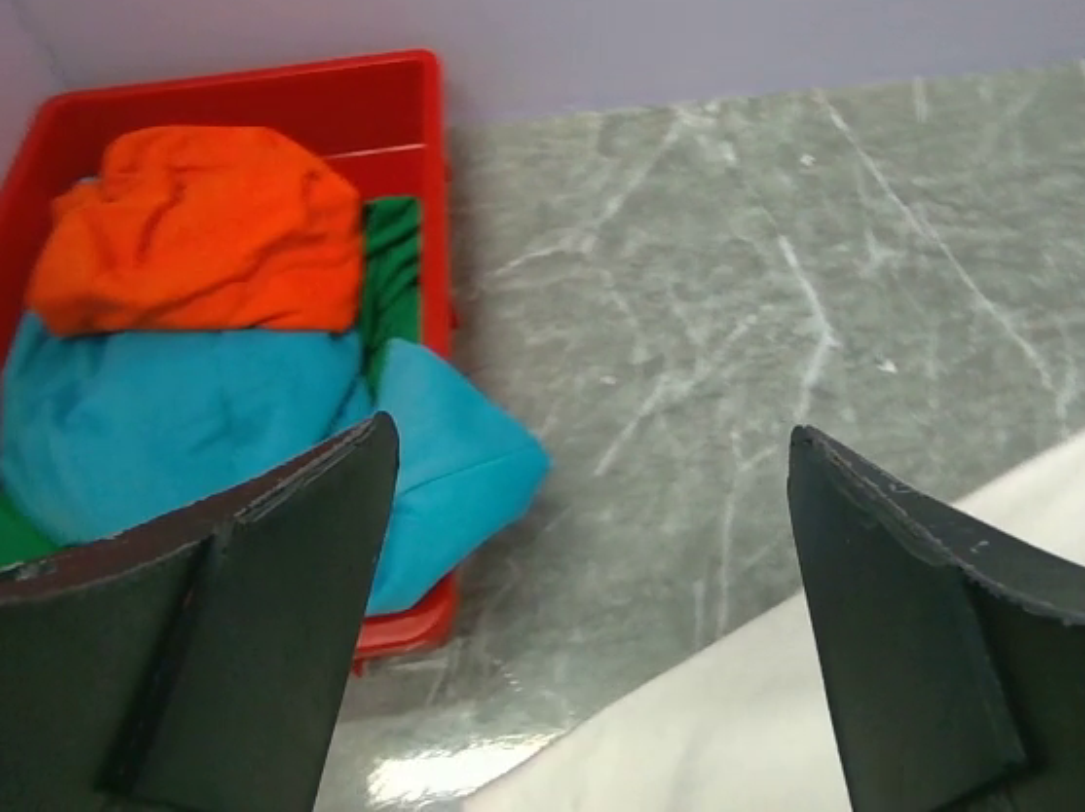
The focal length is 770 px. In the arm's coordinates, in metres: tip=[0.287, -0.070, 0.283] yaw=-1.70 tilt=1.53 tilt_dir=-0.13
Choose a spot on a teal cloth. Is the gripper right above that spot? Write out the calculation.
Teal cloth: at (131, 423)
Where the gripper would land: (620, 729)
Offset right in the image ≈ -0.265 m
Offset up in the image ≈ 0.138 m
Image right, in the arm's axes = (cos(yaw), sin(yaw)) = (cos(-1.70), sin(-1.70)) = (-0.129, -0.992)
Image up, in the arm's axes = (-sin(yaw), cos(yaw)) = (0.992, -0.129)
Move = offset right × image right + offset up × image up = -0.265 × (-0.129, -0.992) + 0.138 × (0.992, -0.129) = (0.171, 0.245) m
New position = tip + move = (0.287, -0.070) + (0.171, 0.245) = (0.458, 0.175) m
Distance to move = √(0.171² + 0.245²) = 0.299 m
Lined up (within 0.02 m)? 0.299 ≥ 0.02, so no
